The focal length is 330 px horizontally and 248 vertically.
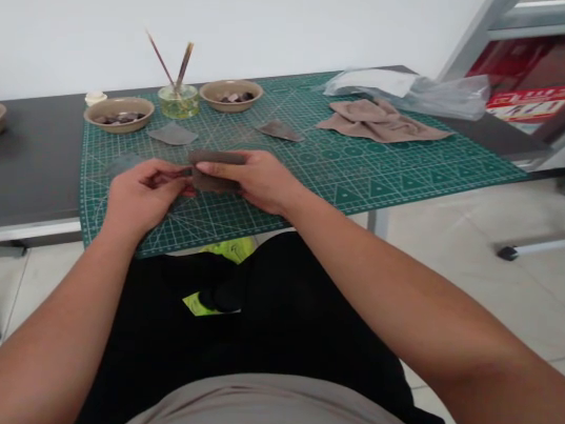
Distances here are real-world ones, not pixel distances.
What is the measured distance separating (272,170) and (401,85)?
1.319 ft

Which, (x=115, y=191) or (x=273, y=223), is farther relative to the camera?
(x=273, y=223)

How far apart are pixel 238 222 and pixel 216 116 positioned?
275mm

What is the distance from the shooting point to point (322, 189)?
1.499ft

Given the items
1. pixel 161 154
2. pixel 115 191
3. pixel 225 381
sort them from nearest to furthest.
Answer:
1. pixel 115 191
2. pixel 225 381
3. pixel 161 154

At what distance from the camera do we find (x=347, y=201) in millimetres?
452

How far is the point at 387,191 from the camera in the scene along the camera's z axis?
1.544 ft

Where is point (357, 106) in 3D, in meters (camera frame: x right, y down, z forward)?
(0.128, -0.239, 0.565)

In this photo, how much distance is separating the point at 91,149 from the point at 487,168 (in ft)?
1.90

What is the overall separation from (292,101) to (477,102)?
0.31 metres

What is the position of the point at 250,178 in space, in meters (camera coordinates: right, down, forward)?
(-0.036, -0.049, 0.371)

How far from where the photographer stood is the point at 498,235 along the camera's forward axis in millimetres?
1519

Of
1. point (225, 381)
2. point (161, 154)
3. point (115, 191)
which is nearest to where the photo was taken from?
point (115, 191)

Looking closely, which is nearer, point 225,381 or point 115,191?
point 115,191

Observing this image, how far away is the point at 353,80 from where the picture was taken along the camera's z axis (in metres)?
0.61

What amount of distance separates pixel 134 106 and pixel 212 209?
278 millimetres

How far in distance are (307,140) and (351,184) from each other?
0.12 meters

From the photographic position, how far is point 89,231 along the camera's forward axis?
0.38 m

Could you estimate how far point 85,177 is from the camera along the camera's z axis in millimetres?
406

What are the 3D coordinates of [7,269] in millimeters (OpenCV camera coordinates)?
(-923, 270, 1016)

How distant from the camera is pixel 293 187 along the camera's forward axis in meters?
0.38

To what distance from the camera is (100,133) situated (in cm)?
47.5
